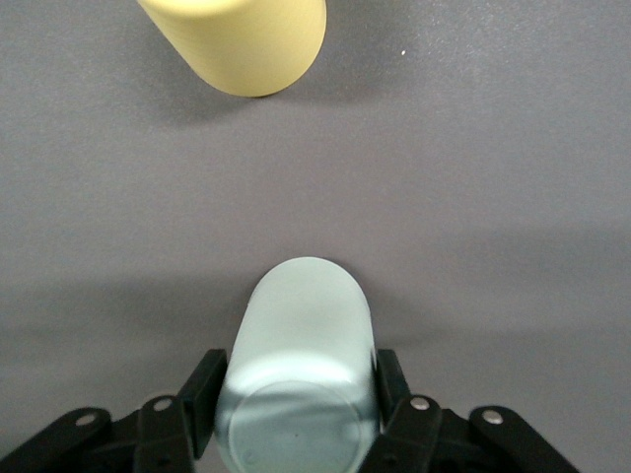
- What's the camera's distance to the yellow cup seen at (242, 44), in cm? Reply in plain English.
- The yellow cup seen at (242, 44) sits about 13.6 centimetres away.
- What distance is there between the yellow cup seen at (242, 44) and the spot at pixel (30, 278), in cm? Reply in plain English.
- It's about 17.9 centimetres.
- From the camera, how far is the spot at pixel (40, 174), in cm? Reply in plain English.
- The camera is 20.1 centimetres from the spot at pixel (40, 174).
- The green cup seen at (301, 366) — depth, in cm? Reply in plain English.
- I'd say 12.9 centimetres.
